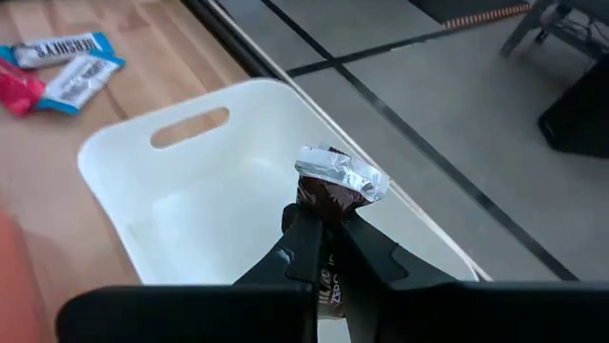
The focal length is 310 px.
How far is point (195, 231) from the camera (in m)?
0.227
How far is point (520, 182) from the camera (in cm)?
158.3
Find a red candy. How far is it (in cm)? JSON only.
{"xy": [22, 87], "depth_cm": 26.2}
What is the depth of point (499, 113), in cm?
191.9
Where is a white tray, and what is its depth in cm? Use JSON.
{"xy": [193, 195], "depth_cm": 24.4}
